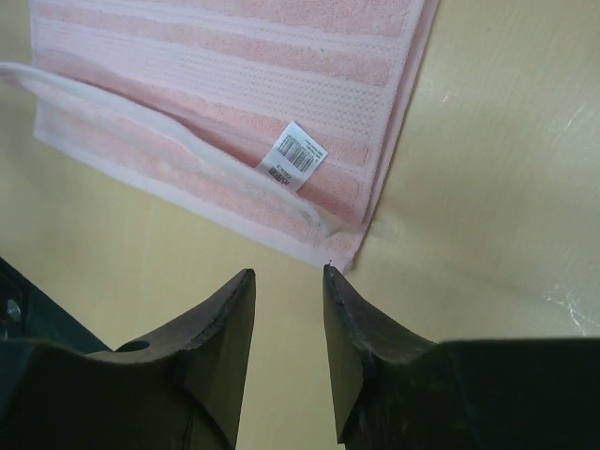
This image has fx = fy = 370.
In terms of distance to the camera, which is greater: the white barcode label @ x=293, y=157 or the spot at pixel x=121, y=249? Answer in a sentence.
Seen from the camera, of the white barcode label @ x=293, y=157 and the spot at pixel x=121, y=249 the further one is the spot at pixel x=121, y=249.
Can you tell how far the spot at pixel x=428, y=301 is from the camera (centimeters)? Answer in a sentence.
From the viewpoint of this photo, the spot at pixel x=428, y=301 is 20.9 centimeters away.
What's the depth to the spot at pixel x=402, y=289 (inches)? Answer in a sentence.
The spot at pixel x=402, y=289 has a depth from the camera of 8.5 inches.
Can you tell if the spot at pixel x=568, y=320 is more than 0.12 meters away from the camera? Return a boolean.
true
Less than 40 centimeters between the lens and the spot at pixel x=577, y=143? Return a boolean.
true
